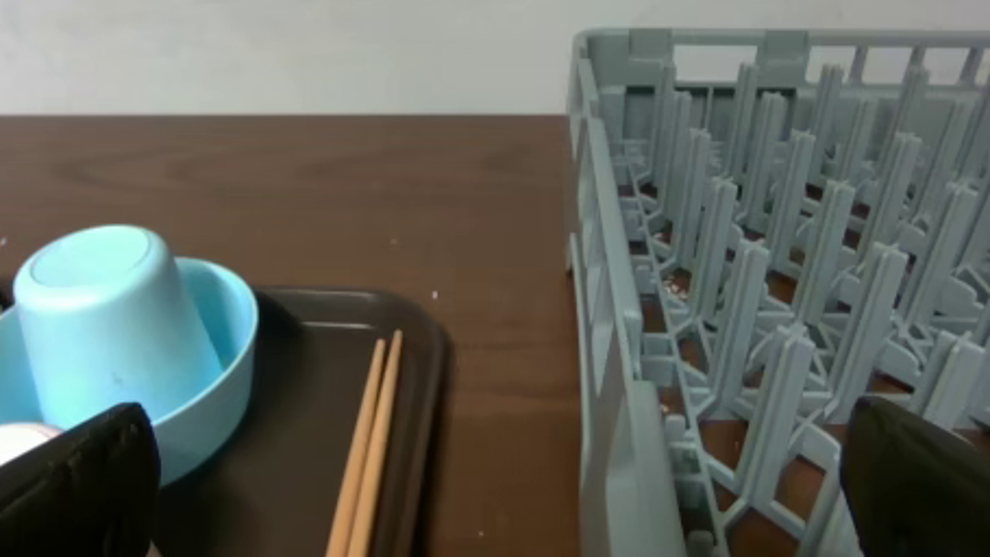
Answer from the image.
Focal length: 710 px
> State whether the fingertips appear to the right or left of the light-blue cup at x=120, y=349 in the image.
right
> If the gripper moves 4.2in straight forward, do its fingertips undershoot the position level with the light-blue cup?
yes
